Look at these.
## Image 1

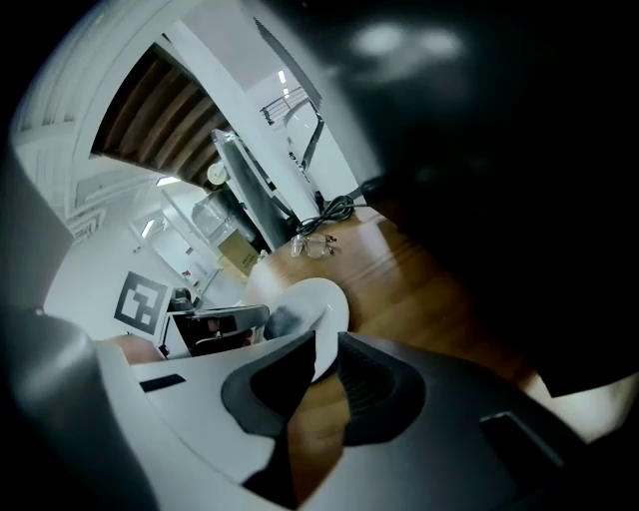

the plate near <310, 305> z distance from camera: 19.5 centimetres
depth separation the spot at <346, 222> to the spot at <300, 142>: 73.3 centimetres
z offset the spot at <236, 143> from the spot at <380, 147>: 58.4 centimetres
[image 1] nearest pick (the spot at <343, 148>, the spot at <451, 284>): The spot at <451, 284>
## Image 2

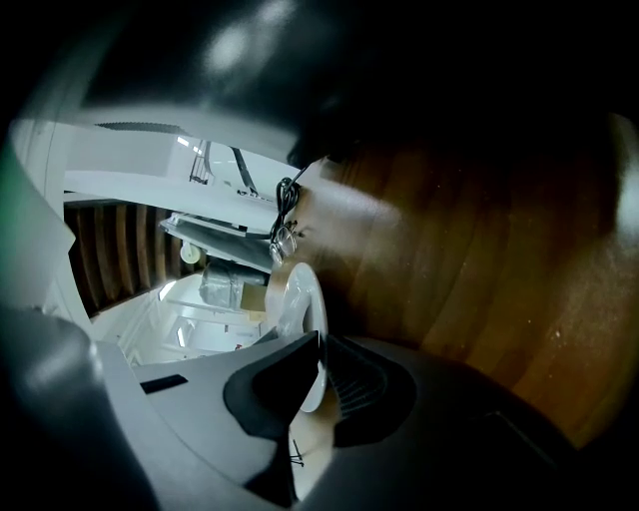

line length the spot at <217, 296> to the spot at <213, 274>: 31.5 centimetres
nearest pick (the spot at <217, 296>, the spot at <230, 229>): The spot at <230, 229>
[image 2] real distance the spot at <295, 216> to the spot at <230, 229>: 79.9 centimetres
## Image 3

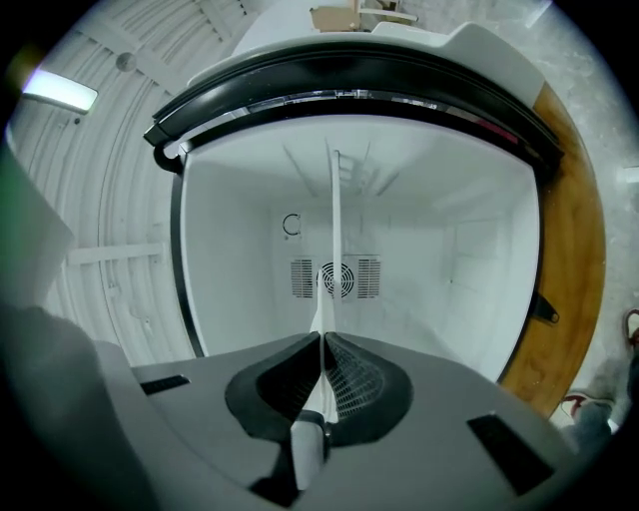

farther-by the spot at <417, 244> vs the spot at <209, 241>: 11.2 centimetres
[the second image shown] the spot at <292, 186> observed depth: 29.4 centimetres
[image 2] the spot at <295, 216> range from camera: 31.0 centimetres
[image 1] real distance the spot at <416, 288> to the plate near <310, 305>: 13.0 centimetres
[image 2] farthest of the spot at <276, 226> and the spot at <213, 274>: The spot at <213, 274>
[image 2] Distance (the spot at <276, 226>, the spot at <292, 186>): 10.2 centimetres
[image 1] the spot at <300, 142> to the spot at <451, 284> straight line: 142.2 centimetres
